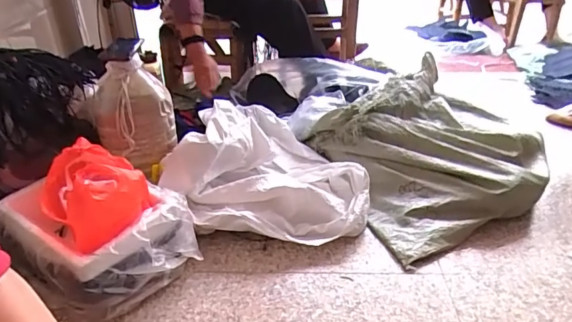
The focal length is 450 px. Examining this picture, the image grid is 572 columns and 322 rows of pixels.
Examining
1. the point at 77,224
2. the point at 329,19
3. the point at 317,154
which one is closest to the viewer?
the point at 77,224

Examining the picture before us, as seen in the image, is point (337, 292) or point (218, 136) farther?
point (218, 136)

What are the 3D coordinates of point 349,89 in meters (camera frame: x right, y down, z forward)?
(0.215, -0.242, 1.542)

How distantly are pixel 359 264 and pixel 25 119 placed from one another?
2.714 ft

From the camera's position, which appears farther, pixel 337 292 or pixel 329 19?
pixel 329 19

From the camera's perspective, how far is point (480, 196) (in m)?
1.182

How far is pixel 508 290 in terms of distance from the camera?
40.52 inches

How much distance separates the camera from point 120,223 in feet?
3.226

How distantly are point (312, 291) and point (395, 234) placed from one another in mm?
279

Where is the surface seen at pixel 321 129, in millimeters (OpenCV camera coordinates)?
(112, -97, 1414)

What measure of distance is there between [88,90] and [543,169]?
1225 millimetres

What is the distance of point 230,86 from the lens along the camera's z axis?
5.588 ft

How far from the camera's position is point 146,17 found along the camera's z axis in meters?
1.480

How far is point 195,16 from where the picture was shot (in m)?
1.258

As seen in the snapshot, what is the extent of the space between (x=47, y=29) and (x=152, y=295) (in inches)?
42.83

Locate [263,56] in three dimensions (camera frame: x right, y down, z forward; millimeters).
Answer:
(-90, -418, 1811)

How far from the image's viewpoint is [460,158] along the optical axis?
1241 mm

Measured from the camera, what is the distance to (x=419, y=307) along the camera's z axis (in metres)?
0.992

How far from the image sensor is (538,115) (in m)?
1.715

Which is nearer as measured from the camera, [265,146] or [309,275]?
[309,275]

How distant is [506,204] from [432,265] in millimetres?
278

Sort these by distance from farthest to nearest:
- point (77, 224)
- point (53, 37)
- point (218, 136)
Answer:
point (53, 37), point (218, 136), point (77, 224)

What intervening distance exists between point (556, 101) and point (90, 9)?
5.784ft
